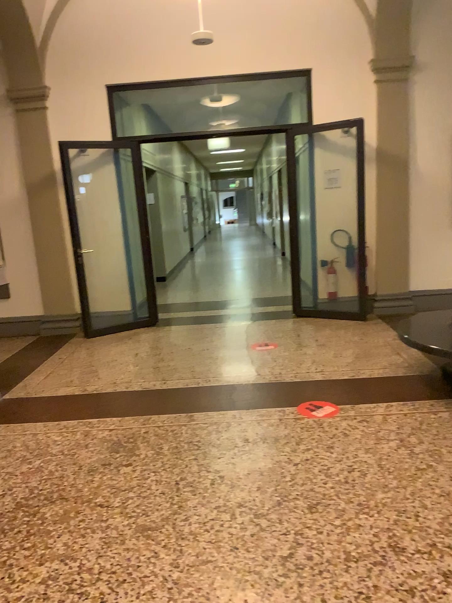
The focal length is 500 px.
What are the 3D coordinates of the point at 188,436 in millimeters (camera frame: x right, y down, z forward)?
(-242, 928, 3293)

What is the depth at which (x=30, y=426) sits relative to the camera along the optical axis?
3.58 m

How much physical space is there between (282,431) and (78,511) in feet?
4.47

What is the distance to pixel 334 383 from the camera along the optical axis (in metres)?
3.99

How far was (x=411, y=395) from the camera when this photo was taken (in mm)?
3658

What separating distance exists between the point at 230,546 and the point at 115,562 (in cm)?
50

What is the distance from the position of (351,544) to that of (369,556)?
97 mm

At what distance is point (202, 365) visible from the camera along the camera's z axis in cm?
466

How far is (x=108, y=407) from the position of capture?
12.6 feet

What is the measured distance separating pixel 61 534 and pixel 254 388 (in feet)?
6.51

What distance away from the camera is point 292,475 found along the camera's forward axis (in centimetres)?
273

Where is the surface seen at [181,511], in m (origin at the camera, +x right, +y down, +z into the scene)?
(-0.22, 1.07, 2.47)

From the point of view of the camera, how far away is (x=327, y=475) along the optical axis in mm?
2699

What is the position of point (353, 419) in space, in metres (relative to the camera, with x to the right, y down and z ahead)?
(0.86, 0.84, 3.36)

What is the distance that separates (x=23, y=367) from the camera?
4.97 metres

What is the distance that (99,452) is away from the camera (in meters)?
3.13

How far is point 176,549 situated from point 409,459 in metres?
1.40
